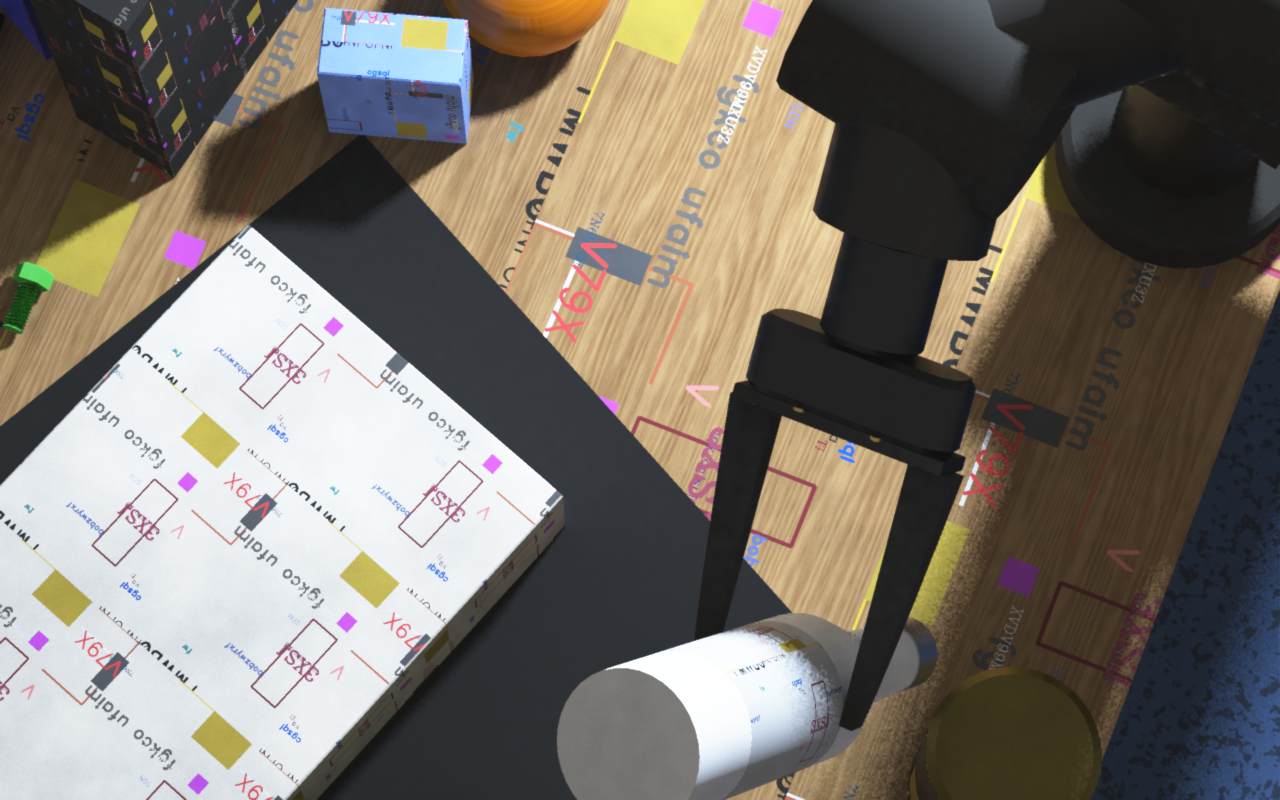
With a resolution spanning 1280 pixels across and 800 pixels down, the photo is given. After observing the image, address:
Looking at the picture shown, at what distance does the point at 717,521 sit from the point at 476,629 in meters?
0.261

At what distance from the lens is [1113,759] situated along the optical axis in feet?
7.828

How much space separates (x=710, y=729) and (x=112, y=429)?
408 mm

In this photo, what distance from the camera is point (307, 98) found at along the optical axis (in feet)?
6.066

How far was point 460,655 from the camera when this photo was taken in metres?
1.781

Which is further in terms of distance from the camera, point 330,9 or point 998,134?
point 330,9

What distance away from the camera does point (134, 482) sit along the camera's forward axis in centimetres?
173.8

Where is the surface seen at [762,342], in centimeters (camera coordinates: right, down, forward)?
(4.7, -2.2, 152.4)

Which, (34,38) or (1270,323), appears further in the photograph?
(1270,323)

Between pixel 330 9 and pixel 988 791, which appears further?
pixel 330 9

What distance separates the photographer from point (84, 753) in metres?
1.707

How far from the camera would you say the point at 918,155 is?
1463 mm

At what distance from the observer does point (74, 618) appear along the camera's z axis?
67.80 inches

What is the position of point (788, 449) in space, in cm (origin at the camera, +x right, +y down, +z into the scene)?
(6.7, 2.2, 180.7)

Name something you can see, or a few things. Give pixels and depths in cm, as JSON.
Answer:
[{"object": "bolt", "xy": [26, 294], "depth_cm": 181.1}, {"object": "bottle", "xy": [724, 710], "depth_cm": 145.7}]

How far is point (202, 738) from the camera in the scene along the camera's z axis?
170.9 centimetres

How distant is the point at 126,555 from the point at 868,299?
40.4cm

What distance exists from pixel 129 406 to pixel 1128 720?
849 mm
